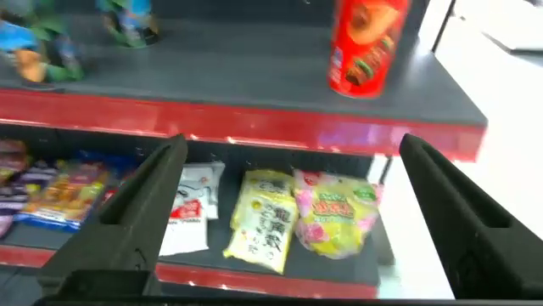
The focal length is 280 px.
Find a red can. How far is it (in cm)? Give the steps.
Pixel: (365, 47)
Opposite edges: (333, 43), (394, 50)
Size in the image = sqrt((394 - 333)^2 + (50 - 43)^2) = 61 px
Real size ≈ 6.2 cm
Distance = focal length * real size / size in the image = 280 * 6.2 / 61 = 28.5 cm
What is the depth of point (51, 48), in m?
0.298
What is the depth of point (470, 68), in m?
2.552
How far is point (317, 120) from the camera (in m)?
0.294
